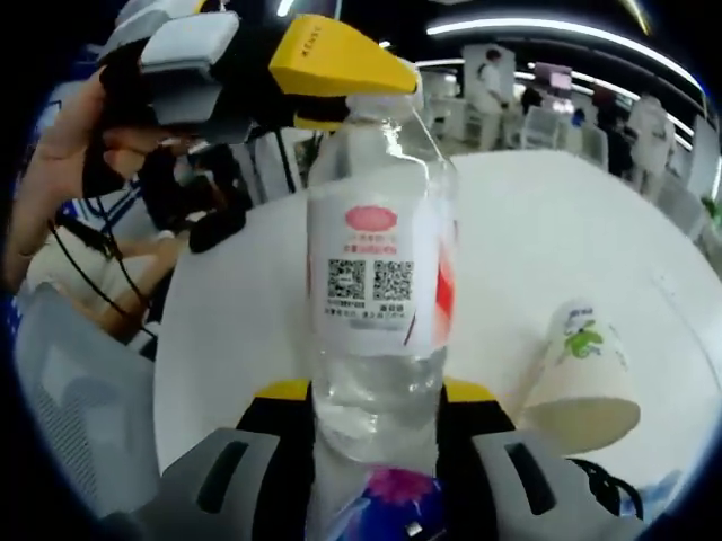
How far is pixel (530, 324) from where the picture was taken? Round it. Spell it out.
six inches
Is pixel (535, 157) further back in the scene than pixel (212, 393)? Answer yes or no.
yes
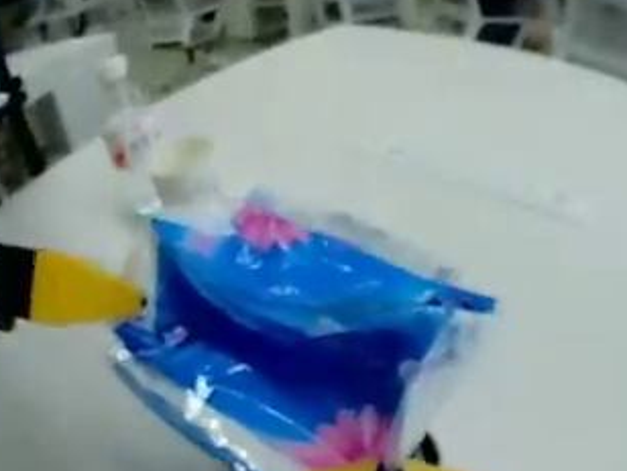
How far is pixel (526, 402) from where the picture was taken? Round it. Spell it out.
ten inches
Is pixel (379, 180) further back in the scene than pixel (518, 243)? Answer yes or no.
yes
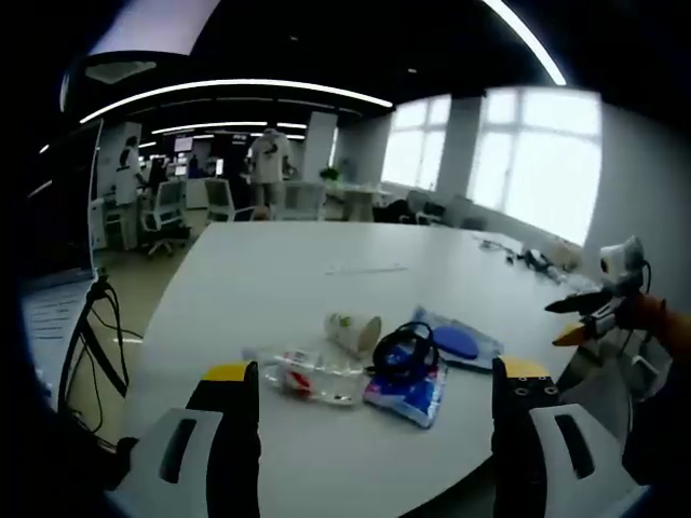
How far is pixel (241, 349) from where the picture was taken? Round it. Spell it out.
thirteen inches
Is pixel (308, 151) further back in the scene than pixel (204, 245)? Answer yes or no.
yes
